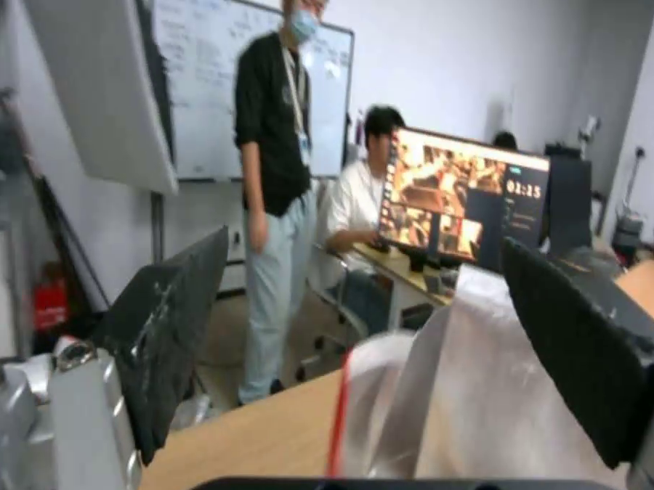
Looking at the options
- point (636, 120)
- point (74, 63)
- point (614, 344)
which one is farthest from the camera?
point (636, 120)

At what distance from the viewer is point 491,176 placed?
4.634 feet

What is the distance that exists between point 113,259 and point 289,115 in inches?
66.94

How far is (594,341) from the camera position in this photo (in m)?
0.085

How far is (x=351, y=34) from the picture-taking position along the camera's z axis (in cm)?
309.6

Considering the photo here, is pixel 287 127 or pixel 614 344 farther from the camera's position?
pixel 287 127

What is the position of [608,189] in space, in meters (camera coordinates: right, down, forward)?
(4.033, -0.602, 4.905)

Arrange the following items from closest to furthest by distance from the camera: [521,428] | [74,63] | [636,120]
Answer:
[521,428]
[74,63]
[636,120]

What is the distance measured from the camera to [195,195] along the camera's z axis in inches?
107.86

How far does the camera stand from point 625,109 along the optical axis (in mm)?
4684

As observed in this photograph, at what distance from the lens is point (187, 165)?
254.2 centimetres

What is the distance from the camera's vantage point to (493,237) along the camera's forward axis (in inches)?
55.28

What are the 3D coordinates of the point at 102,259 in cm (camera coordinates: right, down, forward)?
(-157.1, 7.6, 249.8)

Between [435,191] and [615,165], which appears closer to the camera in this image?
[435,191]

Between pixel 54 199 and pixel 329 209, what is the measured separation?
5.404 ft

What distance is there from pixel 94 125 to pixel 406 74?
9.584 ft

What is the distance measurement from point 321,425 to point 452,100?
3912 mm

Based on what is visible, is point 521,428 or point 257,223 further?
point 257,223

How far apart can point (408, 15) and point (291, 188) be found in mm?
2475

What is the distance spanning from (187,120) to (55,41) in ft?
3.821

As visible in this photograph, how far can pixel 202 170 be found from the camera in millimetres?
2605

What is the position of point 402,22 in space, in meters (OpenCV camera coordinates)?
(0.738, -1.634, 3.424)

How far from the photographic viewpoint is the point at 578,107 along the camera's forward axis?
5184 millimetres
